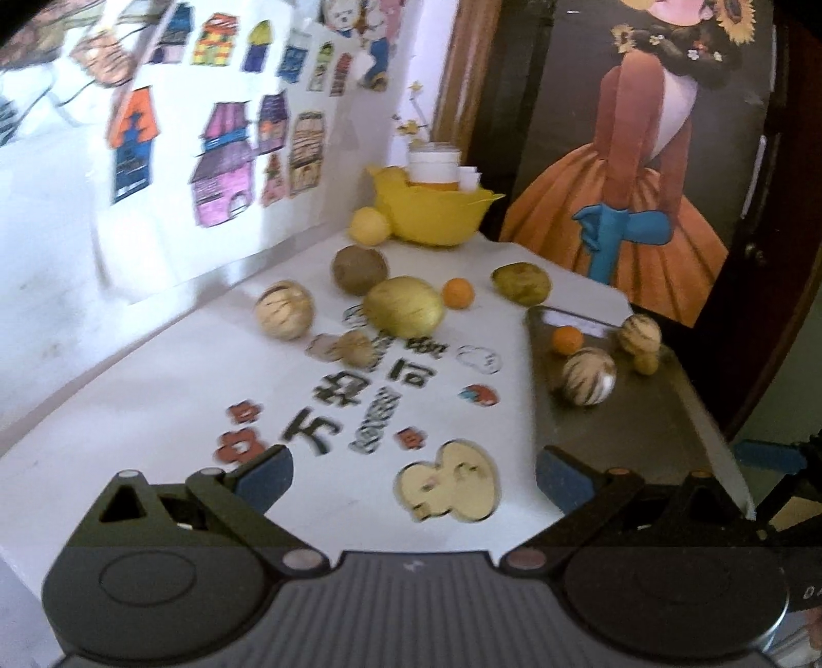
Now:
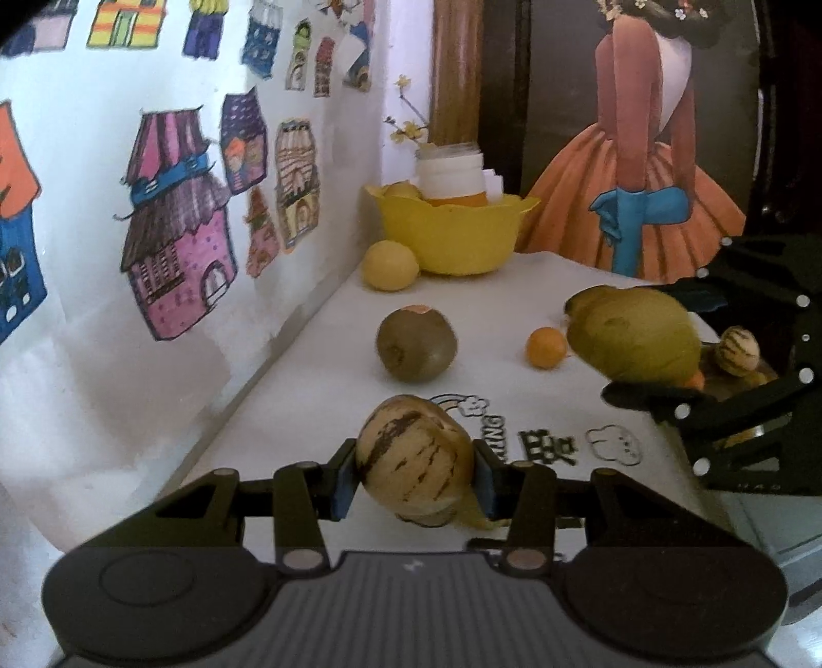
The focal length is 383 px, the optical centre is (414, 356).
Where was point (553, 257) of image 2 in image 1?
[516, 247]
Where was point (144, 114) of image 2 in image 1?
[215, 103]
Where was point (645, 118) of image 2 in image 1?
[638, 145]
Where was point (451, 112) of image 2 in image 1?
[451, 117]
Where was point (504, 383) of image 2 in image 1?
hidden
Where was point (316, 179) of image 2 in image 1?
[321, 153]
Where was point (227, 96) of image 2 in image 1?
[265, 96]
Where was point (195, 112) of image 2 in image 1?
[244, 104]
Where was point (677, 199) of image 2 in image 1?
[659, 223]
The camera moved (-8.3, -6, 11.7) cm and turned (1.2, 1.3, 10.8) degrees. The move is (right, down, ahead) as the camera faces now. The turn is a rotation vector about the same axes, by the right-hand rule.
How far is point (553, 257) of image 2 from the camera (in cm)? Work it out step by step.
In image 1: (516, 247)
Lens distortion: too large to triangulate
Depth by eye: about 56.6 cm
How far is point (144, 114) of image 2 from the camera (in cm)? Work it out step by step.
In image 1: (215, 103)
Lens distortion: too large to triangulate
Depth by eye: about 10.8 cm
